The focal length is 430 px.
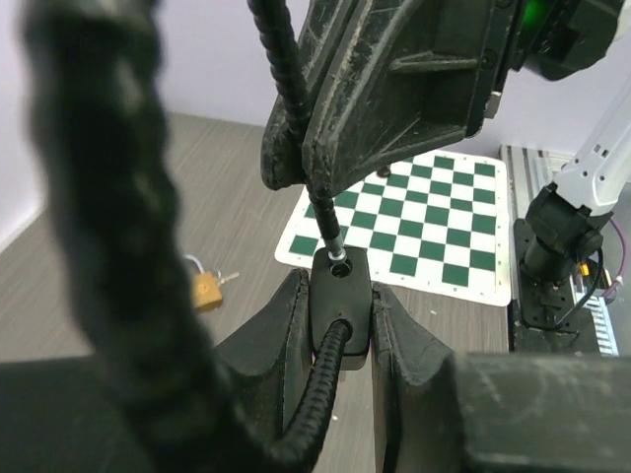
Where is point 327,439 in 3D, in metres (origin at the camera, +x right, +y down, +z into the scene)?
(0.014, 0.215, 0.448)

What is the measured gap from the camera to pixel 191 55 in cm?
84.2

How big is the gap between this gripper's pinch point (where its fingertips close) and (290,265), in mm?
466

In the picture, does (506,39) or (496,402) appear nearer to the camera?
(496,402)

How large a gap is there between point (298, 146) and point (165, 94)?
929 mm

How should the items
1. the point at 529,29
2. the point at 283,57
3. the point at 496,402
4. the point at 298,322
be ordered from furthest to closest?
the point at 529,29, the point at 298,322, the point at 283,57, the point at 496,402

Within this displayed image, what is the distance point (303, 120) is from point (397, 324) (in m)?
0.051

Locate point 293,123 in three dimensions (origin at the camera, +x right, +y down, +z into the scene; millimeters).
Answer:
(-4, -23, 90)

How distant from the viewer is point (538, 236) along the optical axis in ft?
1.690

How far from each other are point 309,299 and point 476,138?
30.75 inches

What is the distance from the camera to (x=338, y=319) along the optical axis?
12.0cm

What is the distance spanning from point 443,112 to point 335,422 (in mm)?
404

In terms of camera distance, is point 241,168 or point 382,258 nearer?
point 382,258

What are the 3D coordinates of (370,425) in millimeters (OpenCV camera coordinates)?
(60, 205, 457)

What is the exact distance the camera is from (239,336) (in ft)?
0.299

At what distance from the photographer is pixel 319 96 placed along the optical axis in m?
0.088

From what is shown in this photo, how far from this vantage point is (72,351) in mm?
531

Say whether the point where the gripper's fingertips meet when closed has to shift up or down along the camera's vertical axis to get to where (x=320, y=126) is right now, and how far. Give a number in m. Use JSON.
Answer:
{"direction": "up", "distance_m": 0.041}

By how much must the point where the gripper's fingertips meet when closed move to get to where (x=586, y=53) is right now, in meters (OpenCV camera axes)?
(0.140, -0.121, 0.074)

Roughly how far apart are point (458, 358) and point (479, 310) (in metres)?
0.563

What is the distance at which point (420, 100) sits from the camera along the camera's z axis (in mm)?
131

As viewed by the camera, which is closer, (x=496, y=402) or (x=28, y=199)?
(x=496, y=402)

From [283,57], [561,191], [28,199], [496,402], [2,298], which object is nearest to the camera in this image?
[496,402]

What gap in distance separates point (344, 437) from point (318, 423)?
1.346ft

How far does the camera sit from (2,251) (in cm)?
64.3

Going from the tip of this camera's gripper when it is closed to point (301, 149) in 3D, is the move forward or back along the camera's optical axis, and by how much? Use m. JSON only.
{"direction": "back", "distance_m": 0.055}

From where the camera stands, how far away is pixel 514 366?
0.033 m
